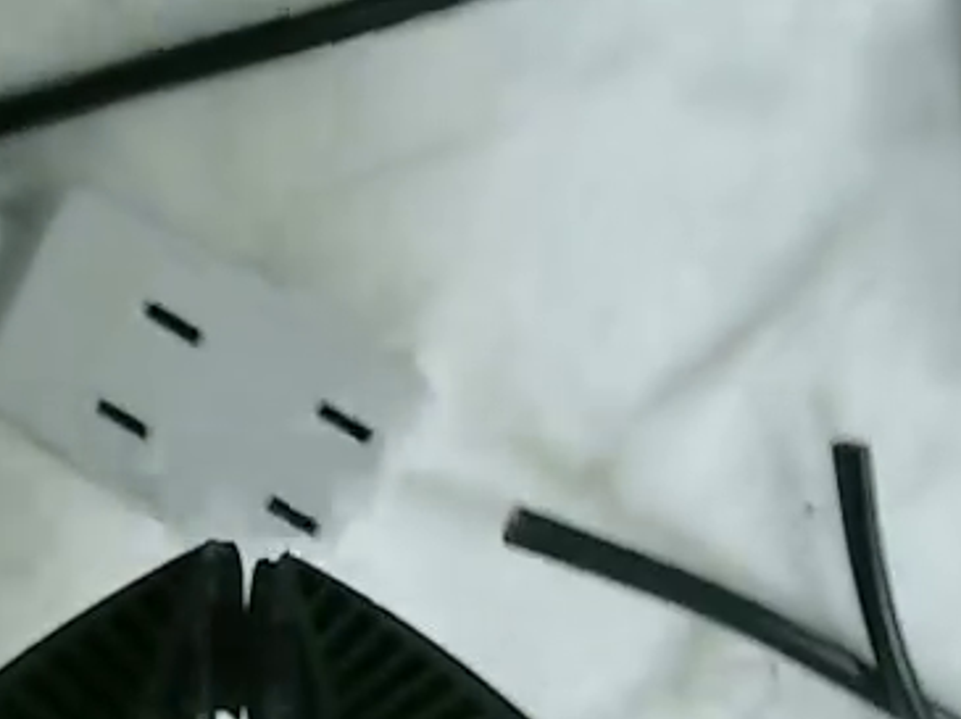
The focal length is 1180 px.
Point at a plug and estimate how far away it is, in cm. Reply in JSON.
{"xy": [204, 391], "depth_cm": 15.2}
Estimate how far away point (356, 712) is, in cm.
10.5
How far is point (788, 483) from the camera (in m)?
0.16
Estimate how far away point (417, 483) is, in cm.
15.6
